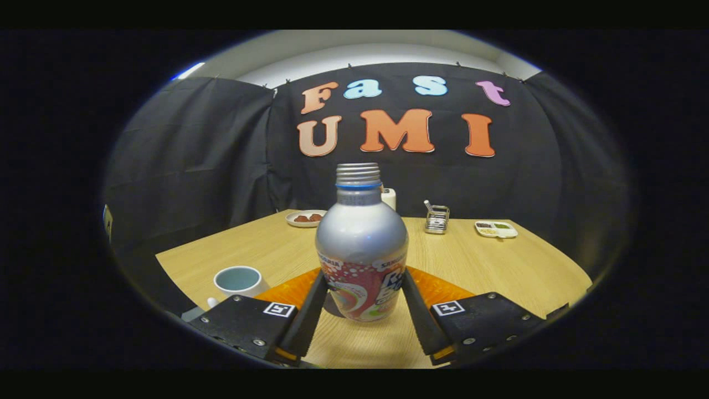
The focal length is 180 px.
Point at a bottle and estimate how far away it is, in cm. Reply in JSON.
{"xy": [360, 234], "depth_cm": 10.2}
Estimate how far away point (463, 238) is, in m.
0.53
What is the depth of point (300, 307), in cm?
8.1
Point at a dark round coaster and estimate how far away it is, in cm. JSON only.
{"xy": [330, 308], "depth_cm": 24.6}
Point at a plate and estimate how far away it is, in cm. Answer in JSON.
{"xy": [311, 223], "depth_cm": 71.1}
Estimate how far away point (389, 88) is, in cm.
80.6
